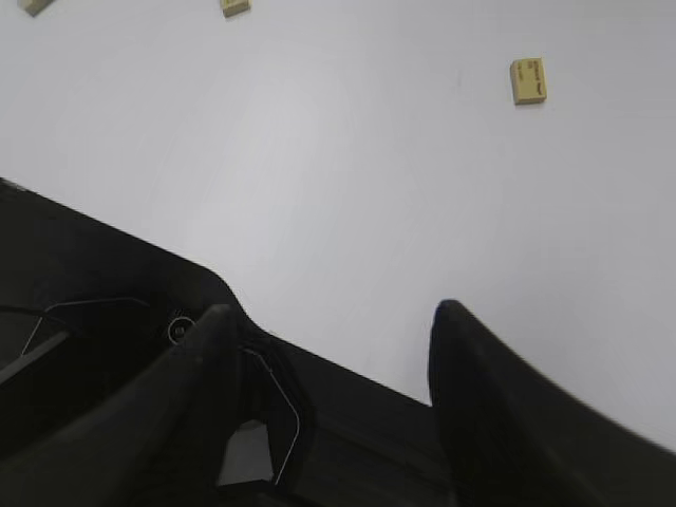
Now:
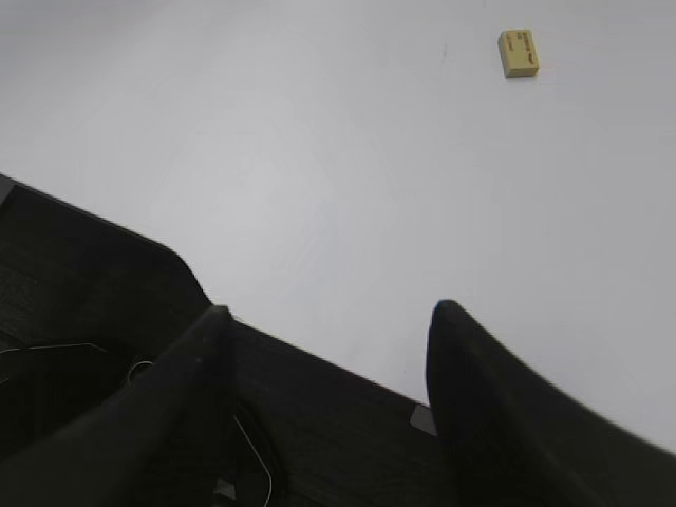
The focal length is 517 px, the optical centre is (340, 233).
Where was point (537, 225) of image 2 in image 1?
[536, 249]
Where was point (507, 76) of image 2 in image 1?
[516, 103]
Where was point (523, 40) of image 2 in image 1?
[533, 69]
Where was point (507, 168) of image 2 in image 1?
[512, 195]
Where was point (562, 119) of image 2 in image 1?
[566, 147]
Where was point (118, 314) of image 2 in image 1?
[155, 268]
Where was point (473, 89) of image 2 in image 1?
[484, 117]
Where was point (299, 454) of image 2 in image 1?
[324, 393]
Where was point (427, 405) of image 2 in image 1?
[429, 405]
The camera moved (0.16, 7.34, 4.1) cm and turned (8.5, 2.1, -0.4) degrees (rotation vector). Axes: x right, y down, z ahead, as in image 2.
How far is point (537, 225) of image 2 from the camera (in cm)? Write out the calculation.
In image 1: (536, 249)
Lens distortion: small
With the camera's turn undone = (536, 249) rotated by (-8.5, -2.1, 0.4) degrees = (517, 327)
Shift in y = 327 - 225 = 102 px
Pixels from centre = 327 - 233 = 94 px
Depth = (focal length * move down - pixels from centre * move ahead) / shift = (517 * 7.34 - 94 * 4.1) / 102 = (3794.78 - 385.4) / 102 = 3409.38 / 102 = 33.4 cm
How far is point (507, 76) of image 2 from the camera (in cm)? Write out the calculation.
In image 1: (516, 103)
Lens distortion: small
With the camera's turn undone = (516, 103) rotated by (-8.5, -2.1, 0.4) degrees = (492, 184)
Shift in y = 184 - 76 = 108 px
Pixels from centre = 184 - 233 = -49 px
Depth = (focal length * move down - pixels from centre * move ahead) / shift = (517 * 7.34 - (-49) * 4.1) / 108 = (3794.78 - (-200.9)) / 108 = 3995.68 / 108 = 37.0 cm
